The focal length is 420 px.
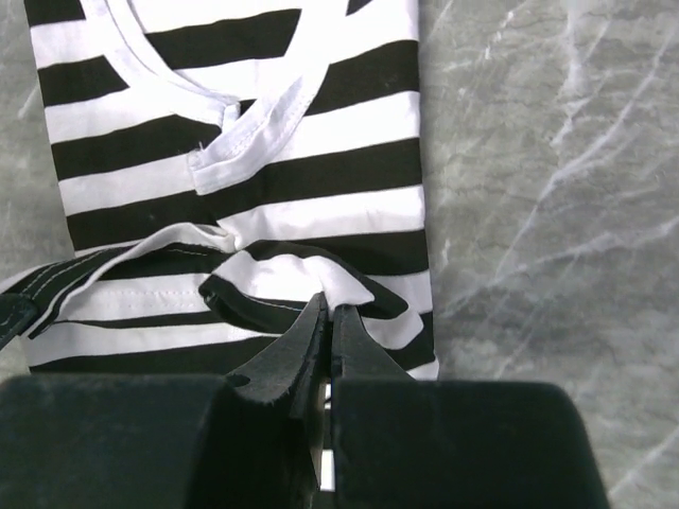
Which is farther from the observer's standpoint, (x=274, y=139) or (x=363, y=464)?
(x=274, y=139)

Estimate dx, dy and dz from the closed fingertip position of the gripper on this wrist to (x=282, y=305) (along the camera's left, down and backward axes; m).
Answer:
(0.020, 0.002, -0.013)

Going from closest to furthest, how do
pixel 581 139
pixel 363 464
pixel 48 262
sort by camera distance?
1. pixel 363 464
2. pixel 581 139
3. pixel 48 262

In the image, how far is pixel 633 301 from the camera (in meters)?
0.178

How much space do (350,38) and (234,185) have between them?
84 millimetres

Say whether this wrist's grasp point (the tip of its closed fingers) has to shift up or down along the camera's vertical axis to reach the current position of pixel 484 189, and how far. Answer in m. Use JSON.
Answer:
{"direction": "up", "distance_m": 0.047}

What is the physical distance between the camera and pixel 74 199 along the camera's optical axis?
227mm

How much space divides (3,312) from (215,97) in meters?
0.135

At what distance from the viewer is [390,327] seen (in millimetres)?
170

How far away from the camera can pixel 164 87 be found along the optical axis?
0.202 metres

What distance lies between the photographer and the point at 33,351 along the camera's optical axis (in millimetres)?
207

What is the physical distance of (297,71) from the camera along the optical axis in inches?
7.38

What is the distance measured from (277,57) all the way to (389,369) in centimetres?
16.0

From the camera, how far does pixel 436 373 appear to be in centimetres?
19.2

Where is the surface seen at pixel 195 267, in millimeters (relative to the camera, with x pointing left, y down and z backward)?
(74, 7, -201)

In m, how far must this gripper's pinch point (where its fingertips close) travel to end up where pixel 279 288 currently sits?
0.028

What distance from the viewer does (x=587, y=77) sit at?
16.9cm

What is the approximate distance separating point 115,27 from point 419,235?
182 millimetres

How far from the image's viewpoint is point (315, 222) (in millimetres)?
194

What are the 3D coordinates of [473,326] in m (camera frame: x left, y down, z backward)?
(-0.059, 0.035, -0.196)

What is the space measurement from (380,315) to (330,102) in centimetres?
9.7

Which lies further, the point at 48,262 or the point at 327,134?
the point at 48,262

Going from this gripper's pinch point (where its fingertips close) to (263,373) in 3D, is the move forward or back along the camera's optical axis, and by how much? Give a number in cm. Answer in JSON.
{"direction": "back", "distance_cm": 7.0}

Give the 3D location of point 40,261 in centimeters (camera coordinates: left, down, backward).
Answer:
(18.5, 0.5, -24.9)

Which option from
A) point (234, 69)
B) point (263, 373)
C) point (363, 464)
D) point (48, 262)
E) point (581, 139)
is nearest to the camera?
point (363, 464)

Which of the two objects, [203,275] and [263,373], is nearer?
[263,373]

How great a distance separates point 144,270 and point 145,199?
0.038 metres
